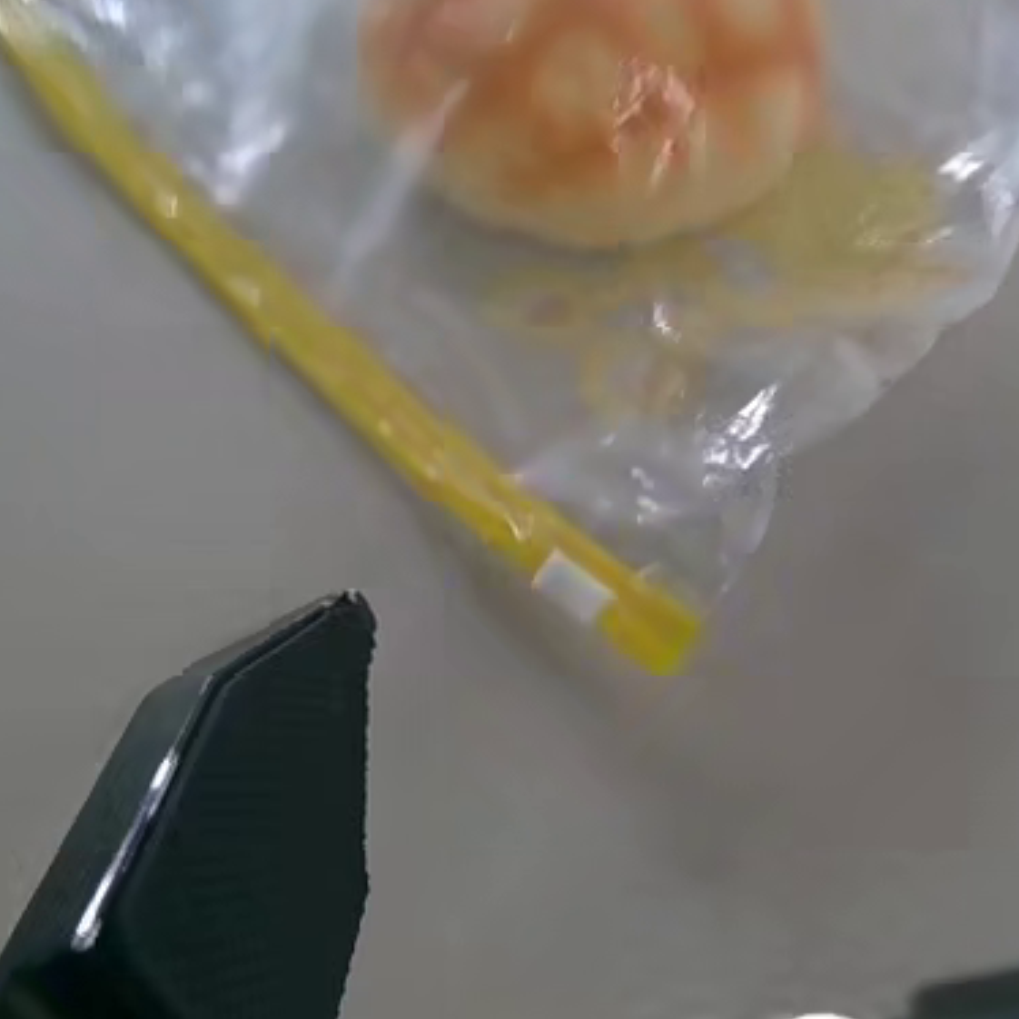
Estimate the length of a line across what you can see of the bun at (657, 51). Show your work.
Real span ≈ 8.2 cm
Edge pixels: (361, 51), (821, 51)
Span in the image = 821 − 361 = 460 px
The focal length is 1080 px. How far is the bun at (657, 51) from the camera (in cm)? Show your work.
Depth = focal length × real span / span in the image = 1080 × 8.2 / 460 = 19.3 cm
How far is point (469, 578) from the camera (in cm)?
16.0
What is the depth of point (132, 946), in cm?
6.2
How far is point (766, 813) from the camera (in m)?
0.145
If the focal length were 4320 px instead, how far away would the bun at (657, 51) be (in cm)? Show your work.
Depth = focal length × real span / span in the image = 4320 × 8.2 / 460 = 77.0 cm
